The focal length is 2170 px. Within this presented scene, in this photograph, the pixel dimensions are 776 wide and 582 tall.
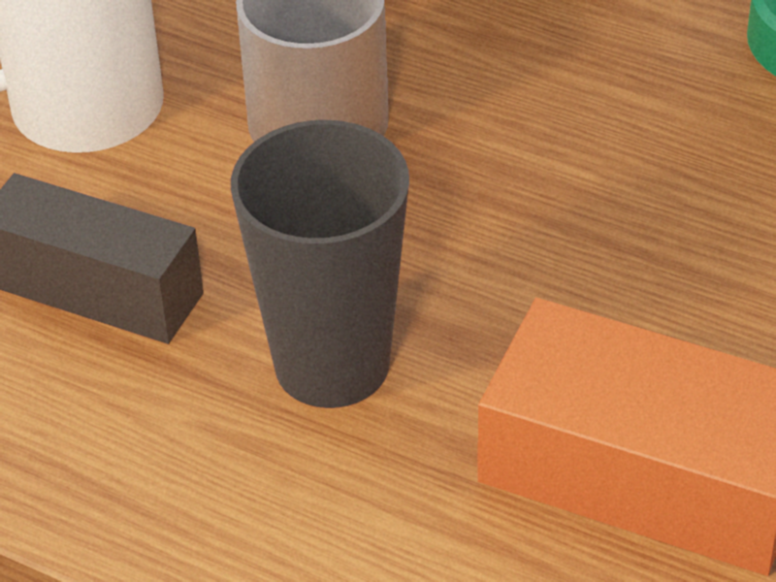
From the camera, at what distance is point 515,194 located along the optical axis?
1.047 metres

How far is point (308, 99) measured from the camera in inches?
40.58

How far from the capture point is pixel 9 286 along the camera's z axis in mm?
1007

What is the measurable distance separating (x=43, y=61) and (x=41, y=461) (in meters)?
0.206

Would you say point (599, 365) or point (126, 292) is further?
point (126, 292)

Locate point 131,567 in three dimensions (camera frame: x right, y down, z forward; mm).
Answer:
(-106, 115, 900)

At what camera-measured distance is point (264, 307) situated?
923mm

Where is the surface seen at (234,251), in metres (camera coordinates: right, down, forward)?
(-0.073, -0.019, 1.026)

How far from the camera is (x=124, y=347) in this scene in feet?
3.232

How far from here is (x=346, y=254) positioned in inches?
34.45

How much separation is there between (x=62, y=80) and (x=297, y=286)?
0.216 m

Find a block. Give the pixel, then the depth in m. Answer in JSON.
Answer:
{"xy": [97, 258], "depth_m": 0.964}

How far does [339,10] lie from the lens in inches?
42.30

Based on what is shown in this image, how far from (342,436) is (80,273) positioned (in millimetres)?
141

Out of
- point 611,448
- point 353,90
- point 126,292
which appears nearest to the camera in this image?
point 611,448

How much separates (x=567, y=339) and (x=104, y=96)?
281mm

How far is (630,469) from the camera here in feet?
2.878

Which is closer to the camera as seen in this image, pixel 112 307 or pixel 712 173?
pixel 112 307
